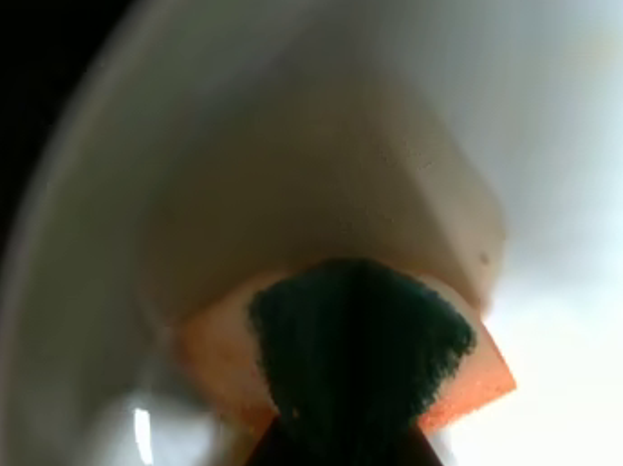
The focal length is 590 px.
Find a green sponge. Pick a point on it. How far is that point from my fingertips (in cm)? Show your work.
Where the fingertips would meet: pixel (334, 427), depth ≈ 9.5 cm
Green sponge: pixel (365, 338), depth ≈ 8.8 cm
Ahead = object depth - fingertip depth = 8.8 - 9.5 = -0.7 cm
Right of the fingertips ≈ 0.5 cm
Down from the fingertips ≈ -1.6 cm
Total distance = √(ahead² + right² + down²) = √((-0.7)² + 0.5² + (-1.6)²) = 1.8 cm
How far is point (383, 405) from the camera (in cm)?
8.2
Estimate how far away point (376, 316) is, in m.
0.09
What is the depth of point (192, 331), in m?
0.09
